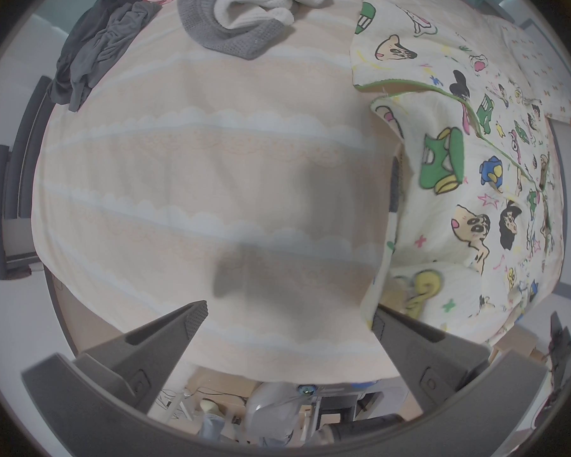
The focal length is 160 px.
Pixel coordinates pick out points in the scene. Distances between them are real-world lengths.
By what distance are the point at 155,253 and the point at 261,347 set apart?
110mm

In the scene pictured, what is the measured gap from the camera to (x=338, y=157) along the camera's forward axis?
10.0 centimetres

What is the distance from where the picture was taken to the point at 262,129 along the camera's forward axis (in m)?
0.100

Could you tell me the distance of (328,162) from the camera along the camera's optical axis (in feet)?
0.329

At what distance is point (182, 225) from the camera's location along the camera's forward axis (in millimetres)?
105

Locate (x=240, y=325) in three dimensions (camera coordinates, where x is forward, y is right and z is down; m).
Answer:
(0.108, -0.033, 0.072)

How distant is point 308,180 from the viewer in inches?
3.99

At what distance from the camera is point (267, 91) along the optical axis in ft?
0.323

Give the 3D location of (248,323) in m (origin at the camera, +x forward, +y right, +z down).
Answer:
(0.108, -0.027, 0.070)

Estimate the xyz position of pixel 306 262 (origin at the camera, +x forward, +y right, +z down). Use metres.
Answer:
(0.104, 0.014, 0.022)

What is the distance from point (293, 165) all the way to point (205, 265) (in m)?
0.091

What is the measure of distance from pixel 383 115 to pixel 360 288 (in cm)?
11.9

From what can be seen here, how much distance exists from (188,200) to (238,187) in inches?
1.51

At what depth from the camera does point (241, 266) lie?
10.5 cm

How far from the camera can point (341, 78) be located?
0.095 metres

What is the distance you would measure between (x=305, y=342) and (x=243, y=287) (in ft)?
0.206

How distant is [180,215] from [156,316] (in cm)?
9.8

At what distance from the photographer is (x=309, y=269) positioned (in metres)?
0.104
